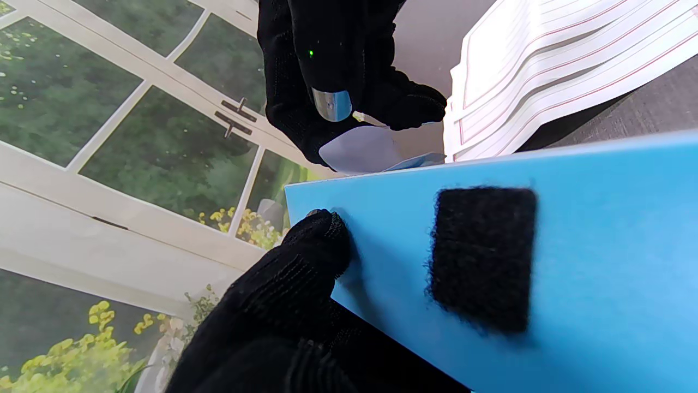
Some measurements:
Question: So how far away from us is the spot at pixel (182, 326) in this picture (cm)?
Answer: 37.3 centimeters

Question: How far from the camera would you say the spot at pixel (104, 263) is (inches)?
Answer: 13.9 inches

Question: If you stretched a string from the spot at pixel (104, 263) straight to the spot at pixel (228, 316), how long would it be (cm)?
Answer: 38.9 centimeters

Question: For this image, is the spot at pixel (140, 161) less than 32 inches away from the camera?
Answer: yes

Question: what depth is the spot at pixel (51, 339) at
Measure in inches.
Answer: 11.8 inches

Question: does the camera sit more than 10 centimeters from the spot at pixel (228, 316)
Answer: no

